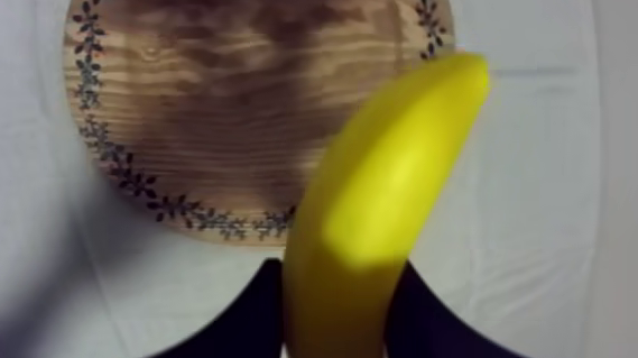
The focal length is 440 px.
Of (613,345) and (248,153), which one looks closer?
(248,153)

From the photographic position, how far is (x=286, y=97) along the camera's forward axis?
0.32 m

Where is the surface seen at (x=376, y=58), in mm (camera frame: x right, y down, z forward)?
(44, -93, 327)

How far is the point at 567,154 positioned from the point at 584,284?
0.19 m

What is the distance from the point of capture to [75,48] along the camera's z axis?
0.26m

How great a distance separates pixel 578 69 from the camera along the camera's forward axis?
392 millimetres

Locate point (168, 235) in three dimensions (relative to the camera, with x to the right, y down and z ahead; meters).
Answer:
(-0.113, 0.042, 0.313)

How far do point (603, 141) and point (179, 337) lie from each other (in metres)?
0.48

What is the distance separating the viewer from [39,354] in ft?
0.98

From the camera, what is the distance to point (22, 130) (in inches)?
10.40

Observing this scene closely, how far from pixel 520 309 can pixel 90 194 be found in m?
0.44

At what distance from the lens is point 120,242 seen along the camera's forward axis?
0.30 m

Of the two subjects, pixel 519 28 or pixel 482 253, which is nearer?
pixel 519 28

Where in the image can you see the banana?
(378, 203)

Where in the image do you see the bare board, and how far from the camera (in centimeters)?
(256, 86), 30.8 centimeters

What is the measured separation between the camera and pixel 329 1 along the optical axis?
309mm

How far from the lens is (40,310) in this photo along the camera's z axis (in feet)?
0.96

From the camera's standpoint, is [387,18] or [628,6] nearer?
[387,18]

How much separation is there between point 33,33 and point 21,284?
192mm
